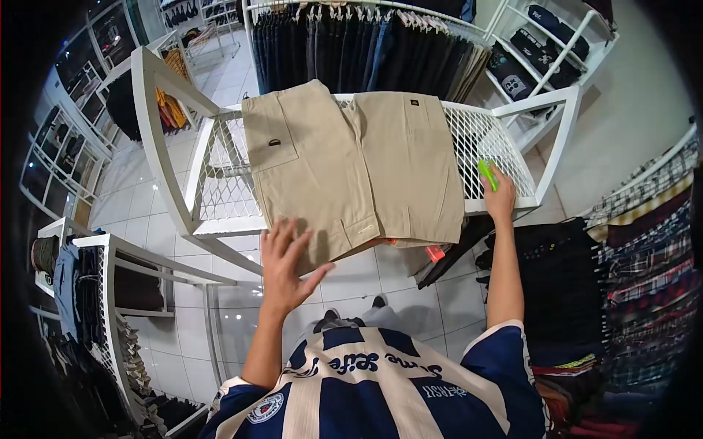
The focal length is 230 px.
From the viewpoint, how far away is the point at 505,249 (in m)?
0.404

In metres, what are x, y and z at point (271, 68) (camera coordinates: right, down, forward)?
(-0.521, -0.842, 0.985)

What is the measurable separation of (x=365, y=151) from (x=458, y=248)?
1.616 feet

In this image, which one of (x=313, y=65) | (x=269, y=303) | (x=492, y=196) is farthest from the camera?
(x=313, y=65)

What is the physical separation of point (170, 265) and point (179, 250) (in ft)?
0.511

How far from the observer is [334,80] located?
3.824ft

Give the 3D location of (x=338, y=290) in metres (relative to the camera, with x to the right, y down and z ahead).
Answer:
(-0.171, 0.479, 1.440)

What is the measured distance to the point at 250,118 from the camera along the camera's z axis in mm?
498

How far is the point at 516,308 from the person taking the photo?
34.0 centimetres

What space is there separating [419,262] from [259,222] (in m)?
0.715

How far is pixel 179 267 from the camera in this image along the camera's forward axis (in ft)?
4.025

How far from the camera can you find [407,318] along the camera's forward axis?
140.0 centimetres

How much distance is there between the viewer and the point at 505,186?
44.6cm

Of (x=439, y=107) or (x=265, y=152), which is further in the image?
(x=439, y=107)

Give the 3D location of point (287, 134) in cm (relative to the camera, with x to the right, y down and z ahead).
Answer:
(-18.5, -20.2, 49.3)

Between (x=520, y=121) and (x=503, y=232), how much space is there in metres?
1.539

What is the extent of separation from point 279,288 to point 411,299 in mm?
1264

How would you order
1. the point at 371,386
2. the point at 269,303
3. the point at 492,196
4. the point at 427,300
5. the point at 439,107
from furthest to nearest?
the point at 427,300 > the point at 439,107 > the point at 492,196 > the point at 269,303 > the point at 371,386

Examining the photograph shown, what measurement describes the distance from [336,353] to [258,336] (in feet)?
0.482

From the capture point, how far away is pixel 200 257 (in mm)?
1315

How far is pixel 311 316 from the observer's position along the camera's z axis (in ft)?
4.380

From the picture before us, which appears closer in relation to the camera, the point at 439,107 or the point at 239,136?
the point at 239,136

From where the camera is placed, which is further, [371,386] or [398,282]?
[398,282]
